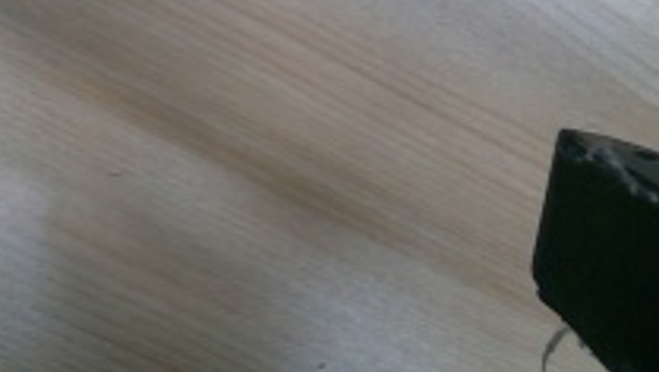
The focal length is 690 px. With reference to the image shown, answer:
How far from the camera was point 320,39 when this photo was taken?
0.429ft

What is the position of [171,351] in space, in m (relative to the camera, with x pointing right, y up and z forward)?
(-0.031, -0.033, 0.136)

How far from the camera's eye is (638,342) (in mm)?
85

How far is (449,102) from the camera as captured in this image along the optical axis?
13.8 cm

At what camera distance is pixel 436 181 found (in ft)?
0.461

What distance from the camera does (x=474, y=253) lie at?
14.5cm

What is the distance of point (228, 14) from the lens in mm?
126

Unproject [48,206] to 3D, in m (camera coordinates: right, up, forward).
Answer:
(-0.053, -0.004, 0.125)

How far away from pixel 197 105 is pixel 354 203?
0.119 ft

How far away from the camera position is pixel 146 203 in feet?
0.422

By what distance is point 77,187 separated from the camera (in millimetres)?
125

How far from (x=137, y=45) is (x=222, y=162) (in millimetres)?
27

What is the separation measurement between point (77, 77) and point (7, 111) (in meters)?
0.015

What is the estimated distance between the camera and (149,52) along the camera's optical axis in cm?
12.4

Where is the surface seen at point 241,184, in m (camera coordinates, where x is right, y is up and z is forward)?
(-0.017, 0.000, 0.132)

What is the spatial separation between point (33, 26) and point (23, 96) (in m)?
0.013

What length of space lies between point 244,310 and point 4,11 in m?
0.074

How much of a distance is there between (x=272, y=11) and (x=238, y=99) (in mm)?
18
